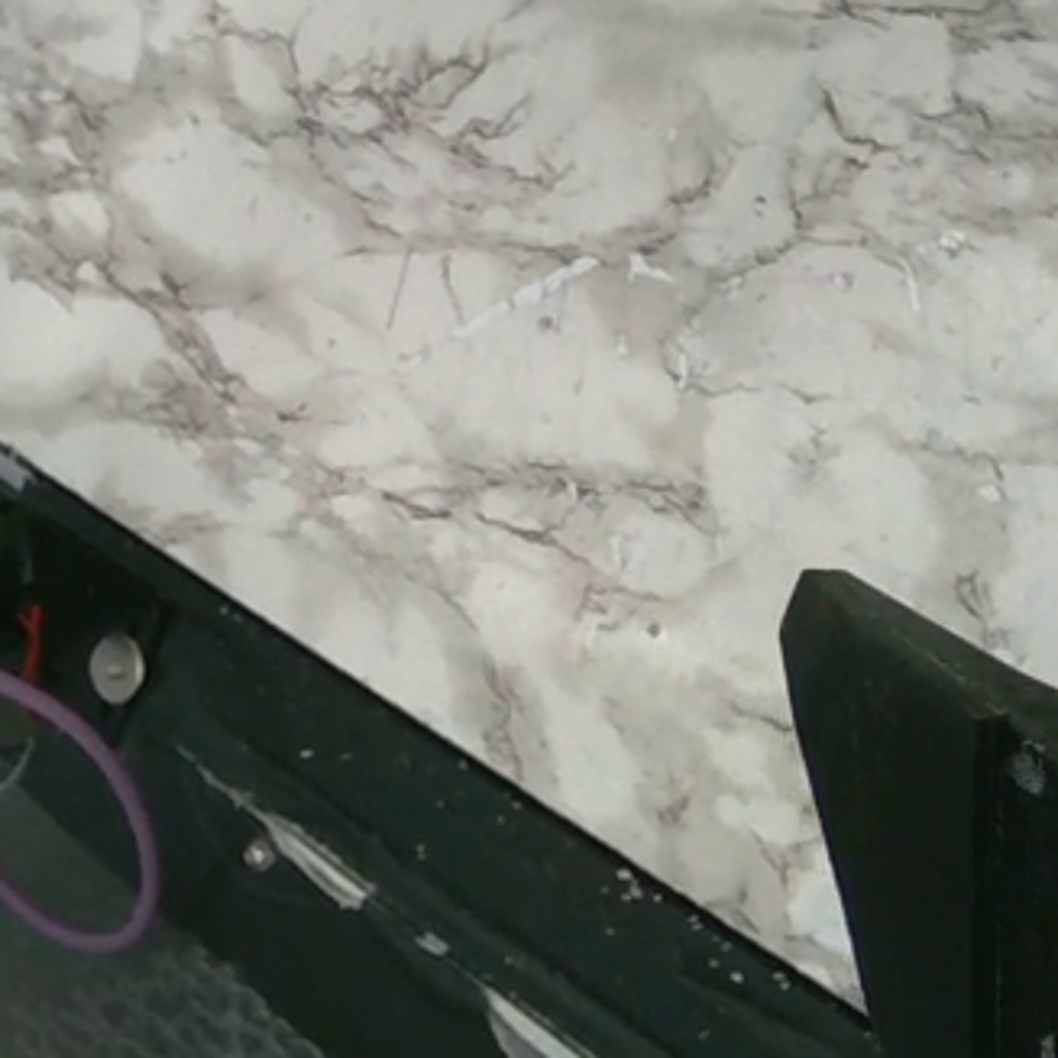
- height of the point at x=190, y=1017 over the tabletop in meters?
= 0.000
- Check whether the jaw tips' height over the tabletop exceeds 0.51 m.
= no
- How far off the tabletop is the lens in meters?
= 0.412
